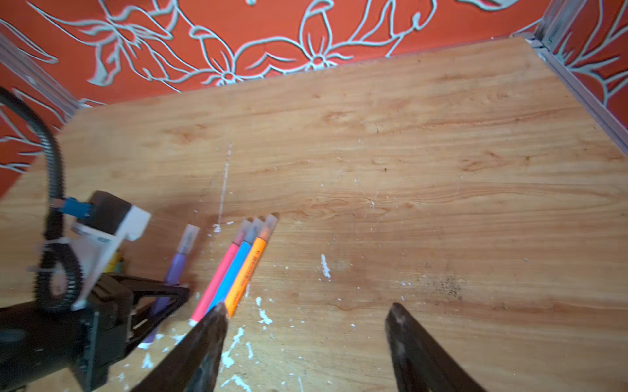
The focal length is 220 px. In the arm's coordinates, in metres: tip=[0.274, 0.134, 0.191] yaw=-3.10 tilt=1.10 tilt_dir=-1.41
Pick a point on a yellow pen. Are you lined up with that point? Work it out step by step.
Yellow pen: pixel (238, 287)
Where the gripper would land if lowered vertically: (343, 338)
Offset right in the picture ≈ -0.121 m
Offset up in the picture ≈ 0.051 m
Picture right, in the arm's axes = (cos(yaw), sin(yaw)) = (cos(-3.10), sin(-3.10)) = (-0.999, -0.042)
Picture up, in the arm's axes = (-sin(yaw), cos(yaw)) = (0.042, -0.999)
Move = offset right × picture right + offset up × picture up = -0.121 × (-0.999, -0.042) + 0.051 × (0.042, -0.999) = (0.123, -0.046) m
Goal = tip + move = (0.274, 0.134) + (0.123, -0.046) = (0.397, 0.088) m
Distance to move = √(0.123² + (-0.046)²) = 0.131 m
Lined up (within 0.02 m)? 0.131 ≥ 0.02, so no
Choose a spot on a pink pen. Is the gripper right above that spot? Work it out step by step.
Pink pen: pixel (206, 300)
Where the gripper would land if lowered vertically: (343, 338)
Offset right in the picture ≈ -0.161 m
Offset up in the picture ≈ 0.041 m
Picture right, in the arm's axes = (cos(yaw), sin(yaw)) = (cos(-3.10), sin(-3.10)) = (-0.999, -0.042)
Picture up, in the arm's axes = (-sin(yaw), cos(yaw)) = (0.042, -0.999)
Move = offset right × picture right + offset up × picture up = -0.161 × (-0.999, -0.042) + 0.041 × (0.042, -0.999) = (0.163, -0.034) m
Goal = tip + move = (0.274, 0.134) + (0.163, -0.034) = (0.437, 0.100) m
Distance to move = √(0.163² + (-0.034)²) = 0.167 m
Lined up (within 0.02 m)? 0.167 ≥ 0.02, so no
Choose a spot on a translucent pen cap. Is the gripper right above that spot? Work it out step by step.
Translucent pen cap: pixel (271, 219)
Where the gripper would land if lowered vertically: (343, 338)
Offset right in the picture ≈ -0.085 m
Offset up in the picture ≈ 0.136 m
Picture right, in the arm's axes = (cos(yaw), sin(yaw)) = (cos(-3.10), sin(-3.10)) = (-0.999, -0.042)
Picture up, in the arm's axes = (-sin(yaw), cos(yaw)) = (0.042, -0.999)
Move = offset right × picture right + offset up × picture up = -0.085 × (-0.999, -0.042) + 0.136 × (0.042, -0.999) = (0.091, -0.132) m
Goal = tip + move = (0.274, 0.134) + (0.091, -0.132) = (0.365, 0.002) m
Distance to move = √(0.091² + (-0.132)²) = 0.160 m
Lined up (within 0.02 m)? 0.160 ≥ 0.02, so no
